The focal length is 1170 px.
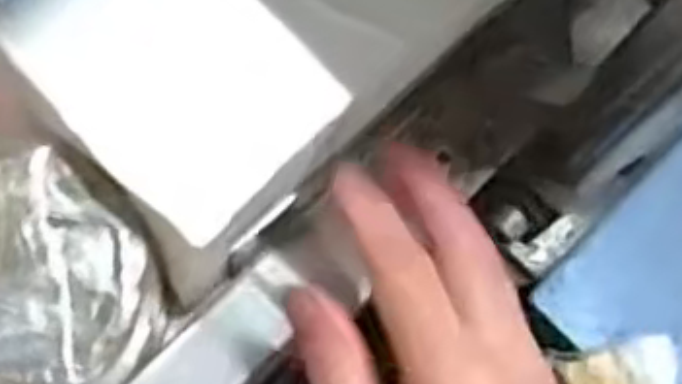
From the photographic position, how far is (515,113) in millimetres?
529

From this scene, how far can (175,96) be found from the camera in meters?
0.405

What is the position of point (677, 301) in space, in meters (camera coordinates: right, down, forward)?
(0.189, 0.061, 0.685)

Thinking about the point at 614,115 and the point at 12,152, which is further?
the point at 614,115

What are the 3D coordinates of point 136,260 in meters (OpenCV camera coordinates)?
(-0.072, 0.024, 0.408)

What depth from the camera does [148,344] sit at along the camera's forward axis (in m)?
0.446

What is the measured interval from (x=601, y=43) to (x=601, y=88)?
19mm

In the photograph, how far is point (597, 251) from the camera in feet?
2.239

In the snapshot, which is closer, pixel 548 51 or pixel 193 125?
pixel 193 125

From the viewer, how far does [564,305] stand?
26.66 inches

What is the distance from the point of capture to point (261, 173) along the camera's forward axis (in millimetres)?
398

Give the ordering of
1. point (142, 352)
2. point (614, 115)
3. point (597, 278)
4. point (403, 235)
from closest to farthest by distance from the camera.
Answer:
point (403, 235) → point (142, 352) → point (614, 115) → point (597, 278)

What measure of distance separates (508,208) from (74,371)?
0.230m

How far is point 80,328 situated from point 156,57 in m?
0.099

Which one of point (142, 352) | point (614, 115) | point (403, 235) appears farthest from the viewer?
point (614, 115)

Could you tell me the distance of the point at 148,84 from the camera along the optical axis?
405 mm

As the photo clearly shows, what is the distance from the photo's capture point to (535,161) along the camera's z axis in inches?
20.98

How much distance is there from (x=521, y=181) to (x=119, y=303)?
21.1 cm

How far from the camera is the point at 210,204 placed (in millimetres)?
391

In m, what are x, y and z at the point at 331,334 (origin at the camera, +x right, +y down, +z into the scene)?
(-0.003, 0.047, 0.387)

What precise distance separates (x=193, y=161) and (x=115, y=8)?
0.065 m

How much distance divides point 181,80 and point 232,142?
0.029 m
